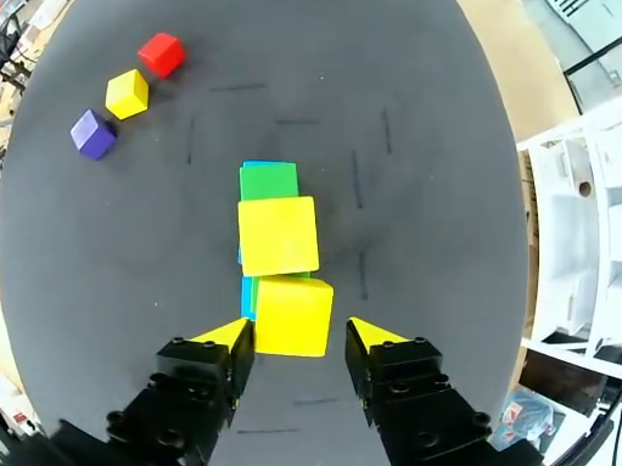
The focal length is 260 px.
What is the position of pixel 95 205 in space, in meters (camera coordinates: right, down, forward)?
(-0.190, -0.024, 0.167)

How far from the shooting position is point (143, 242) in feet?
0.566

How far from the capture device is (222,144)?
183mm

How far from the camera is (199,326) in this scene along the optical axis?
0.176 m

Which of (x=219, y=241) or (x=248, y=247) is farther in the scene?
(x=219, y=241)

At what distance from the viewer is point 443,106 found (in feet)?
0.684

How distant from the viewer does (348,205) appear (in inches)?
7.60

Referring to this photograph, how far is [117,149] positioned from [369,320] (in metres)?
0.261

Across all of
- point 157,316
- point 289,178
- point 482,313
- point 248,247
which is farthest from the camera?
point 482,313

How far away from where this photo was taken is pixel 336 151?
0.194 m

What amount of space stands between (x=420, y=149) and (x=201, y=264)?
0.203m

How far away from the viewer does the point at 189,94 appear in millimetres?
181

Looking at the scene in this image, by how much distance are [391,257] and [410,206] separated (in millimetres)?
45

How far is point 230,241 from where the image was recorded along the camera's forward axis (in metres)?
0.182

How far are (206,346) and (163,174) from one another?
6.14 inches

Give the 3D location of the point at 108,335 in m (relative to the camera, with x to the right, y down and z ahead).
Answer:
(-0.180, 0.093, 0.164)

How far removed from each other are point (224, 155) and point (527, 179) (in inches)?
60.25

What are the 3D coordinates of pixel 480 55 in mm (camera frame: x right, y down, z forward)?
(224, -232, 221)

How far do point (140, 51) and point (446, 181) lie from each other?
0.302 metres

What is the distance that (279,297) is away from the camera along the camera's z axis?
97 mm

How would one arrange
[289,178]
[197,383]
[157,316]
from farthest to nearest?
[157,316] → [289,178] → [197,383]

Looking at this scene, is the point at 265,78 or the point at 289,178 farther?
the point at 265,78
